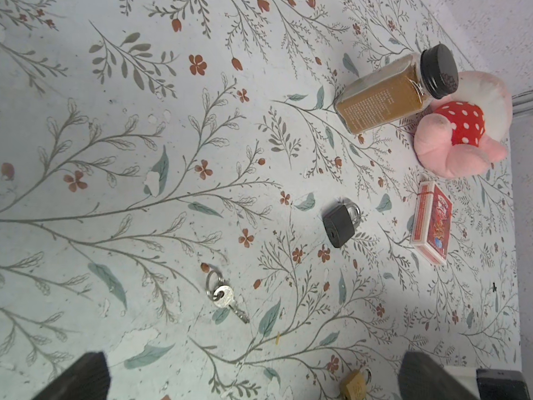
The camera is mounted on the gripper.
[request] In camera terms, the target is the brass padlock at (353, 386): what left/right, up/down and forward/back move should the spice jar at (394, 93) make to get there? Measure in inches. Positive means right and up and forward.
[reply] [-1.5, -10.1, 0.0]
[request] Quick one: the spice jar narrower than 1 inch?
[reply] nope
